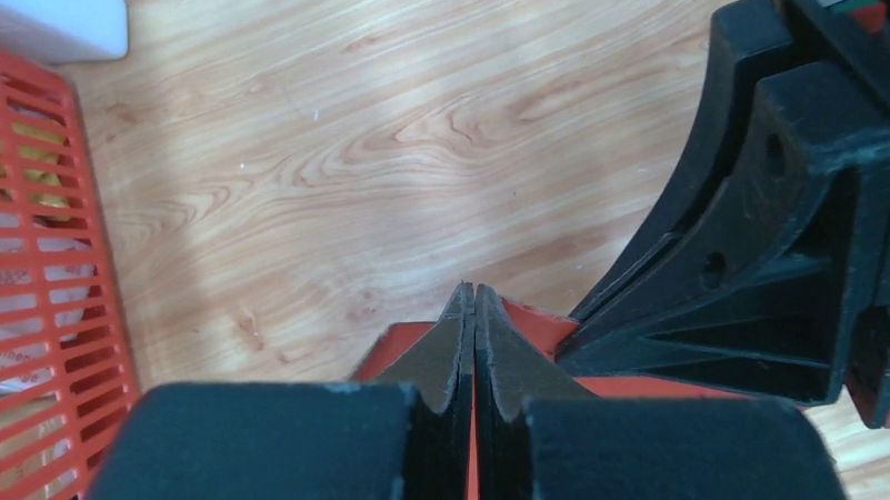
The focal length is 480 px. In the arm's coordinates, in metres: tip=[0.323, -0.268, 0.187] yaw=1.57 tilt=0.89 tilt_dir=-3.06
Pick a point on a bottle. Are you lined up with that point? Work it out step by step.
Bottle: pixel (63, 11)
Where the gripper would land, going straight down: (501, 263)
Offset right in the picture: about -0.264 m
Offset up in the picture: about 0.151 m
Picture right, in the arm's axes = (cos(yaw), sin(yaw)) = (cos(1.57), sin(1.57)) = (0.001, 1.000)
Picture up, in the arm's axes = (-sin(yaw), cos(yaw)) = (-1.000, 0.001)
Move = offset right * picture right + offset up * picture up = -0.264 * (0.001, 1.000) + 0.151 * (-1.000, 0.001) = (-0.151, -0.264) m
New position = tip + move = (0.323, -0.268) + (-0.151, -0.264) = (0.172, -0.532) m
Distance to move = sqrt((-0.151)^2 + (-0.264)^2) = 0.304 m
Lined up (within 0.02 m)? 0.304 >= 0.02, so no
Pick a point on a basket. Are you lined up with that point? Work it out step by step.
Basket: pixel (67, 375)
Where the gripper would land, going straight down: (501, 263)
Offset right in the picture: about -0.258 m
Offset up in the picture: about -0.069 m
Picture right, in the arm's axes = (cos(yaw), sin(yaw)) = (cos(1.57), sin(1.57)) = (0.001, 1.000)
Picture up, in the arm's axes = (-sin(yaw), cos(yaw)) = (-1.000, 0.001)
Move = offset right * picture right + offset up * picture up = -0.258 * (0.001, 1.000) + (-0.069) * (-1.000, 0.001) = (0.069, -0.258) m
New position = tip + move = (0.323, -0.268) + (0.069, -0.258) = (0.392, -0.526) m
Distance to move = sqrt(0.069^2 + (-0.258)^2) = 0.267 m
Lined up (within 0.02 m)? 0.267 >= 0.02, so no
